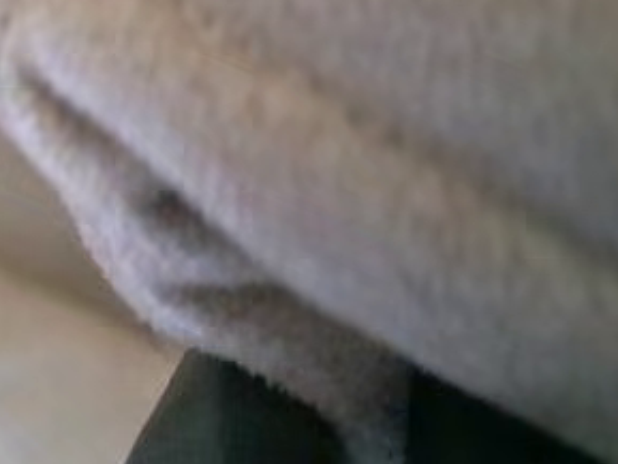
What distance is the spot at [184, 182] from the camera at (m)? 0.059 metres.
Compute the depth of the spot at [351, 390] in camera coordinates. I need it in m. 0.065 metres.
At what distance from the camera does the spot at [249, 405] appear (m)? 0.062 metres.
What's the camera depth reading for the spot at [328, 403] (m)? 0.065 metres.
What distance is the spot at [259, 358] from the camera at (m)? 0.064 metres.
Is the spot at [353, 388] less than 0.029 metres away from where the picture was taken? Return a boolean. False
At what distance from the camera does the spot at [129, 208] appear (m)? 0.061 metres.
